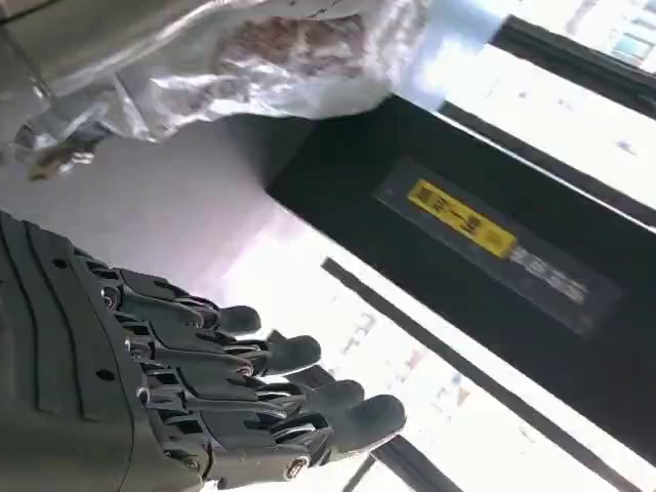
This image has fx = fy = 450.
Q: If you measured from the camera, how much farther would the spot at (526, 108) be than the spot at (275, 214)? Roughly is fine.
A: roughly 2.1 m
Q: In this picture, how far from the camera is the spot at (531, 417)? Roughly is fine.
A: roughly 2.3 m
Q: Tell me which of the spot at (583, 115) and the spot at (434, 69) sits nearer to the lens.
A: the spot at (434, 69)
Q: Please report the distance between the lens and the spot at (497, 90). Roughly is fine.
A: roughly 2.7 m
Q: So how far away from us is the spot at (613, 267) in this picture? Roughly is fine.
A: roughly 0.3 m
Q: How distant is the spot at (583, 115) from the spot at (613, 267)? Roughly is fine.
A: roughly 2.6 m
